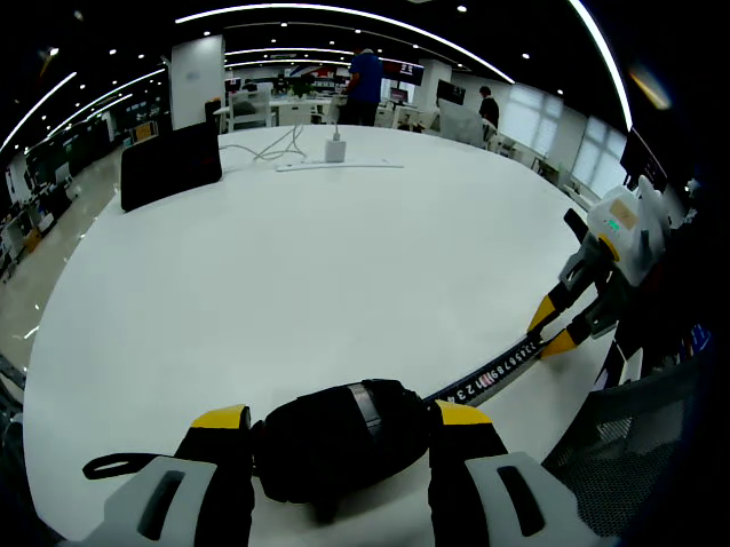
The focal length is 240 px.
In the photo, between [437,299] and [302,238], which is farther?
[302,238]

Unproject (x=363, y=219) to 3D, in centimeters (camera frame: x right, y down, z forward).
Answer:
(-0.2, -7.6, 33.7)

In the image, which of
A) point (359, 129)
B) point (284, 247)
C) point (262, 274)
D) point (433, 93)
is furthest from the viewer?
point (433, 93)

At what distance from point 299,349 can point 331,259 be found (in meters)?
0.113

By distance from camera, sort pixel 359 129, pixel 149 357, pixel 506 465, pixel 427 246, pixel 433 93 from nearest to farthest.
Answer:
pixel 506 465, pixel 149 357, pixel 427 246, pixel 359 129, pixel 433 93

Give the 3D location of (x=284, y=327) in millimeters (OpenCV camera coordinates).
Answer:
(-67, 45, 191)

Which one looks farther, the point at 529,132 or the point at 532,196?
the point at 529,132

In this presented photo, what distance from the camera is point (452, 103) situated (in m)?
1.203

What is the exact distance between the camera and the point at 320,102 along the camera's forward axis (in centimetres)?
256.6

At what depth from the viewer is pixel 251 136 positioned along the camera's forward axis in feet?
2.305

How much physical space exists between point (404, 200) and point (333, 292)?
0.816ft

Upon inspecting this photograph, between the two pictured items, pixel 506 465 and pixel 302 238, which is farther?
pixel 302 238

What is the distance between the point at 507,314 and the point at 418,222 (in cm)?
18.5

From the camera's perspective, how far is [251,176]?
1.361ft

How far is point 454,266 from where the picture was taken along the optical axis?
0.289 meters

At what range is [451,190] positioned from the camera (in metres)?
0.495

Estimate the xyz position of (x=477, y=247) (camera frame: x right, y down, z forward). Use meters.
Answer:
(0.167, -0.040, 0.334)

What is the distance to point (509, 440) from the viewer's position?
0.450ft

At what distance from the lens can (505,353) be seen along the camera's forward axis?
0.193 metres

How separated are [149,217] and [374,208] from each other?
38.6 centimetres

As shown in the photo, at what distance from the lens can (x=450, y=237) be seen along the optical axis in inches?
13.37

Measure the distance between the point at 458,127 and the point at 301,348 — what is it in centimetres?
160.1

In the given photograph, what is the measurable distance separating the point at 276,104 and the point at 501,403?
10.391 ft
